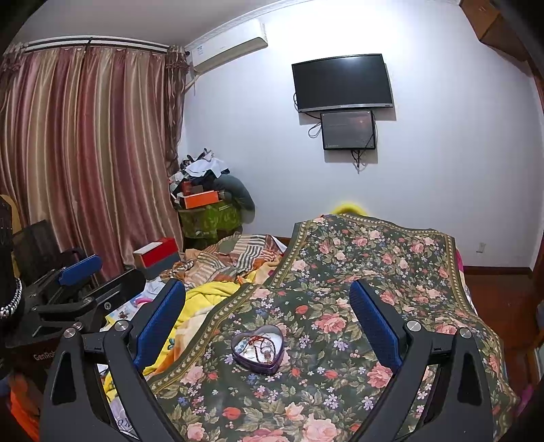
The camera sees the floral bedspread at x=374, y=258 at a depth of 0.70 m.
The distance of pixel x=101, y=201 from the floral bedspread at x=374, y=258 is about 1.86 m.
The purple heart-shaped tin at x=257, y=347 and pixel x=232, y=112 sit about 1.95 m from each other.
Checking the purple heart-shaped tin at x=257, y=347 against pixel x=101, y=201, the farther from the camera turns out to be pixel x=101, y=201.
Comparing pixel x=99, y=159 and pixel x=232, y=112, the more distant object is pixel x=232, y=112.
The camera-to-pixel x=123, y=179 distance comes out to 1.50 m.
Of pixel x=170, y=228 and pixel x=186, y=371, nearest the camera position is pixel x=186, y=371.
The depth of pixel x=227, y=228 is 1.85 m.
